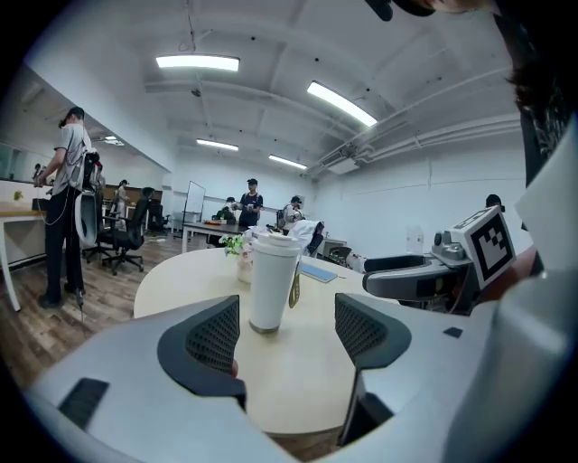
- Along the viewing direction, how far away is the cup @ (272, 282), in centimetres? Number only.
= 22.7
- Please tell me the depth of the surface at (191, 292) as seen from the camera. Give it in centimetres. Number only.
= 31.1
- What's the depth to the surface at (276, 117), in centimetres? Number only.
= 290.6
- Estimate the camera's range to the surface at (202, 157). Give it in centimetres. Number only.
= 437.6
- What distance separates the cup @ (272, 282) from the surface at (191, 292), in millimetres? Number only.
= 265
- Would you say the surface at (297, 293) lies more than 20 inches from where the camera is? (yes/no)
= no
